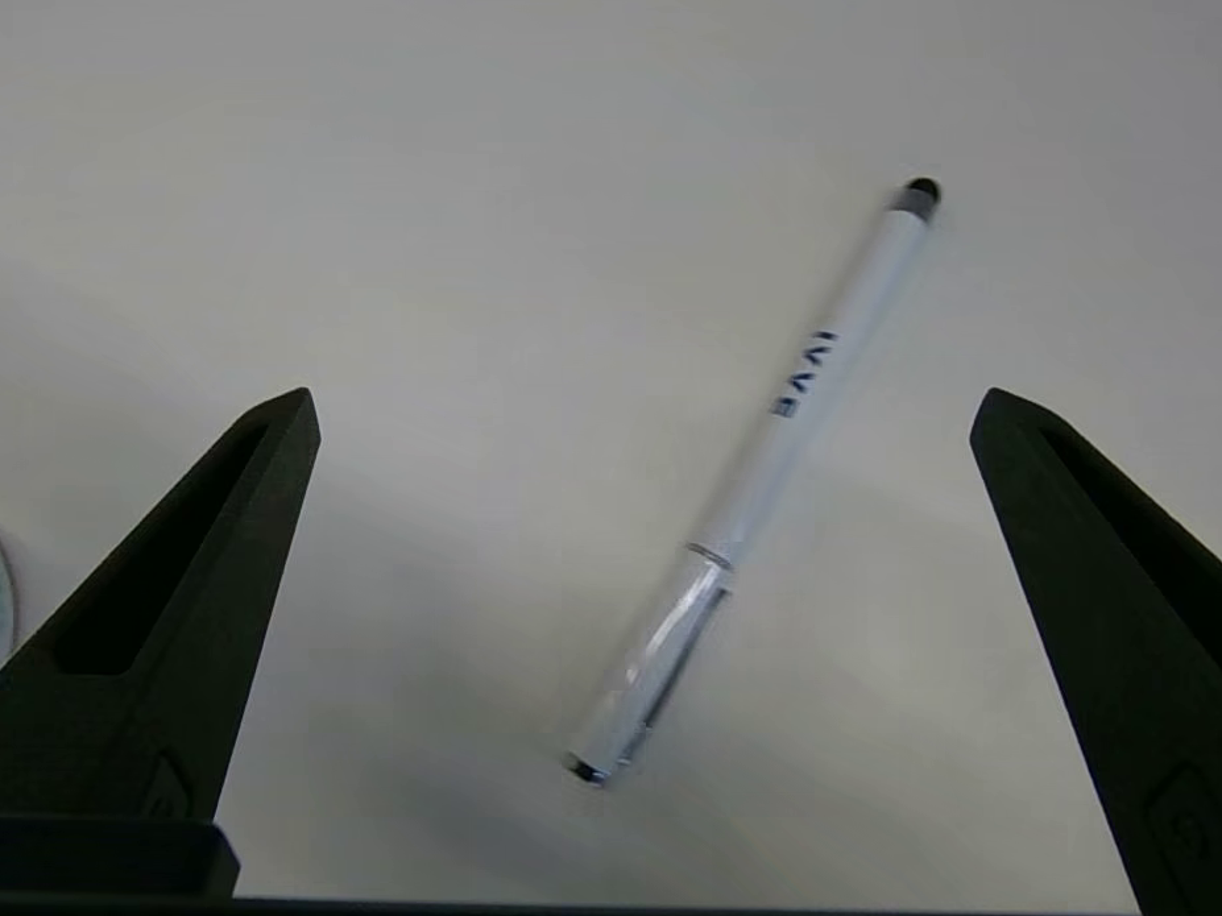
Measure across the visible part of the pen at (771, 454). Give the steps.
True size ≈ 17.3 cm
Endpoints: (582, 779), (932, 181)
Size in pixels = √((932 − 582)² + (779 − 181)²) = 693 px
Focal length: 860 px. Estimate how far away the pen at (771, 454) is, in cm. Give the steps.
Depth = focal length × true size / size in pixels = 860 × 17.3 / 693 = 21.5 cm
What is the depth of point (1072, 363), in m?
0.214
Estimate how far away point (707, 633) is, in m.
0.198
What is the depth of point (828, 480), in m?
0.207
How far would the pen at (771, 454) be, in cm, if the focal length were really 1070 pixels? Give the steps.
Depth = focal length × true size / size in pixels = 1070 × 17.3 / 693 = 26.7 cm
